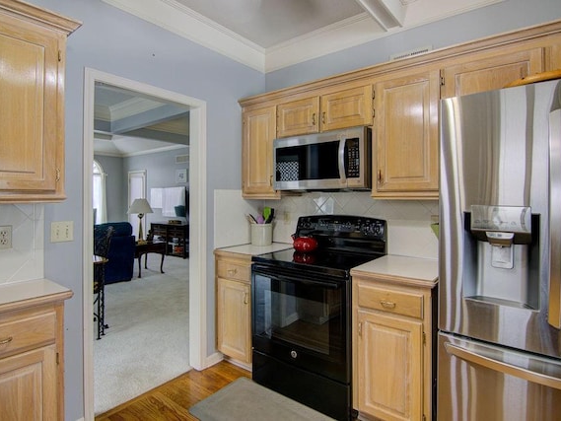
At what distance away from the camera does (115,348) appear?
9.95 ft

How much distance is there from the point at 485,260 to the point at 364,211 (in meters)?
1.23

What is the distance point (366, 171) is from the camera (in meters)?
2.27

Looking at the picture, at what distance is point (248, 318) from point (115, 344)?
1460mm

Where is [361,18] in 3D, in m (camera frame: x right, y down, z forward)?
(0.64, -1.52, 2.65)

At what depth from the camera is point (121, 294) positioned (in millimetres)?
4780

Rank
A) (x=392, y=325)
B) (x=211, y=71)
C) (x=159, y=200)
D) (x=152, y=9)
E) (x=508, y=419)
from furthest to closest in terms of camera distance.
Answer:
(x=159, y=200), (x=211, y=71), (x=152, y=9), (x=392, y=325), (x=508, y=419)

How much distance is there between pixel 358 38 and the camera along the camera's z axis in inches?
106

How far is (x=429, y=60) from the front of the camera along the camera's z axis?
2018 millimetres

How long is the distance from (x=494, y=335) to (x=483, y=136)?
0.85 m

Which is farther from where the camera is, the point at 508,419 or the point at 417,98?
the point at 417,98

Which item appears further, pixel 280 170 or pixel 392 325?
pixel 280 170

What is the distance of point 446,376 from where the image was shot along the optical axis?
61.7 inches

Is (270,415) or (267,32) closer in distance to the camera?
(270,415)

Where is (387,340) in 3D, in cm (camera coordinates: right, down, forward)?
(60, 73, 188)

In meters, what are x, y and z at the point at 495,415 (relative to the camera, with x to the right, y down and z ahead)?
(0.91, 0.87, 1.42)

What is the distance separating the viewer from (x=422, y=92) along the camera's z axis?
205 centimetres

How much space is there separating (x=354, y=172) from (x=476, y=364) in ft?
4.23

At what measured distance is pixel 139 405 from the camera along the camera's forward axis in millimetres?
2226

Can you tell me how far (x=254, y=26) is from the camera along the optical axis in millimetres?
2813

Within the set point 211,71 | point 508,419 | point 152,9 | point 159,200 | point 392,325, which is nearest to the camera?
point 508,419

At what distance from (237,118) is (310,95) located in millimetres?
766

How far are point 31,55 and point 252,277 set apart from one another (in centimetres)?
180
